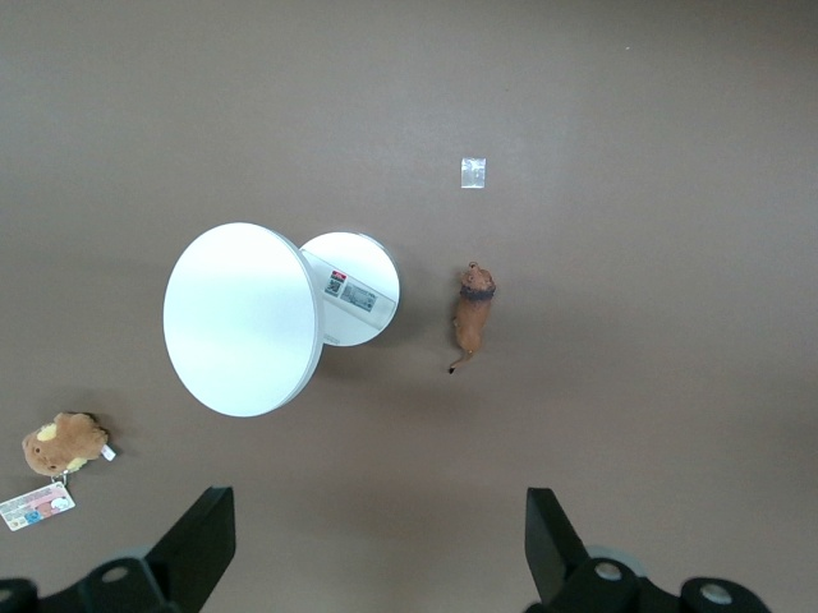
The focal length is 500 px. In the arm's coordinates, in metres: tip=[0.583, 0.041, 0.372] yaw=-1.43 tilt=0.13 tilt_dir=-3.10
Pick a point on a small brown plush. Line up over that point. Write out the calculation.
Small brown plush: pixel (478, 287)
Where the gripper would land: (407, 294)
Gap right in the image ~ 0.067 m
Gap up in the image ~ 0.018 m
Image right, in the arm's axes = (cos(yaw), sin(yaw)) = (cos(-1.43), sin(-1.43)) = (0.140, -0.990)
Image up, in the arm's axes = (-sin(yaw), cos(yaw)) = (0.990, 0.140)
Move = gap right * image right + gap up * image up = 0.067 * (0.140, -0.990) + 0.018 * (0.990, 0.140) = (0.027, -0.064) m
Goal = tip + move = (0.583, 0.041) + (0.027, -0.064) = (0.610, -0.023) m
Length of the move = sqrt(0.027**2 + (-0.064)**2) = 0.069 m
Already lined up (within 0.02 m)? 0.069 >= 0.02, so no
